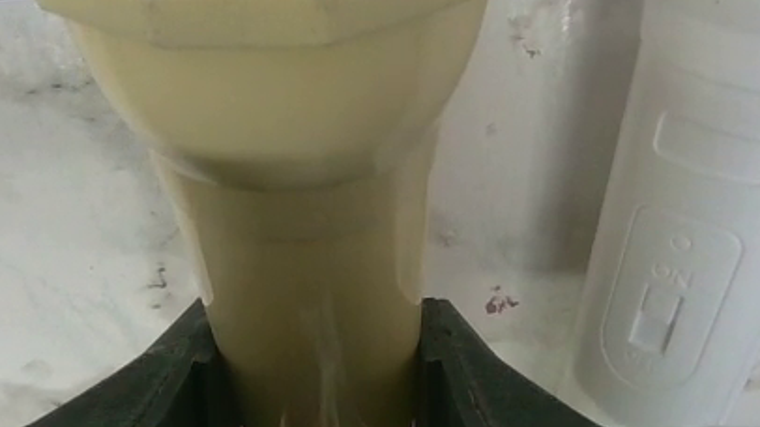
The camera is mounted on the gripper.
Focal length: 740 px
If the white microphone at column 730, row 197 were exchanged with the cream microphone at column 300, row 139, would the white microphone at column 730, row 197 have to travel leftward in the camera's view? yes
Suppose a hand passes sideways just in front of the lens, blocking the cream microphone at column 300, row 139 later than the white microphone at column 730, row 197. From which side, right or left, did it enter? right
